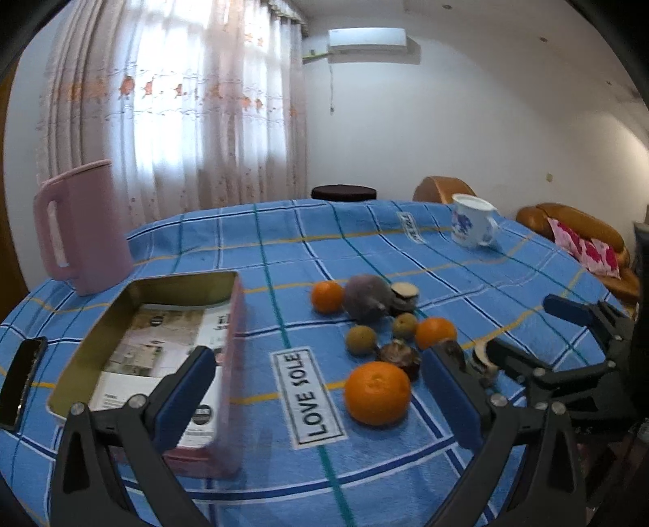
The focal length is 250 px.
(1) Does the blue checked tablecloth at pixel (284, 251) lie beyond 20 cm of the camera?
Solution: yes
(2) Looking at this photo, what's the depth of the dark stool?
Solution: 208.7 cm
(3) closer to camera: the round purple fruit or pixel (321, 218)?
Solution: the round purple fruit
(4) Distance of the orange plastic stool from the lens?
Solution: no orange plastic stool in this image
